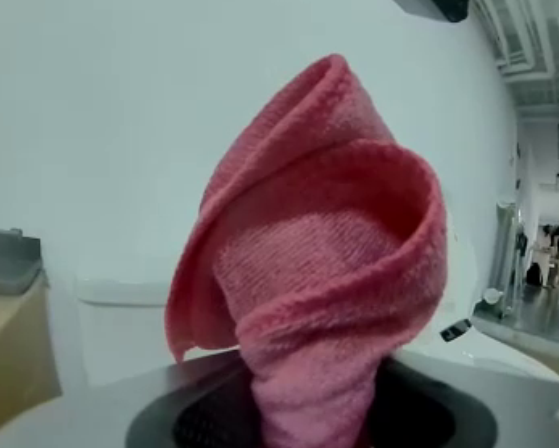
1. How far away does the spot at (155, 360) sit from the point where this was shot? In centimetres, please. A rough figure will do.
Roughly 24 cm from the viewpoint.
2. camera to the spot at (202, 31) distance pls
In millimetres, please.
419 mm from the camera.
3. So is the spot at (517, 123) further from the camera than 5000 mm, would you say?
no
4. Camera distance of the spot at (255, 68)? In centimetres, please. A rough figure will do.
49 cm.
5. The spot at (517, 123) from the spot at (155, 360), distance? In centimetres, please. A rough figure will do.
Approximately 400 cm.
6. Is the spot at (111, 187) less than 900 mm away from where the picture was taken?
yes
